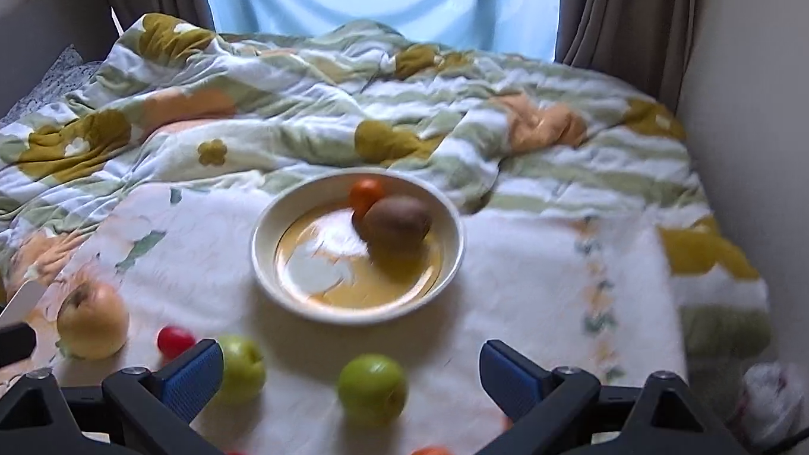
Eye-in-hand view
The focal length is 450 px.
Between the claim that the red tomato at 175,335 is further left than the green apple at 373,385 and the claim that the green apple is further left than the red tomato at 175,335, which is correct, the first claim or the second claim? The first claim
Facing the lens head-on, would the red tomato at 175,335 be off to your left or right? Right
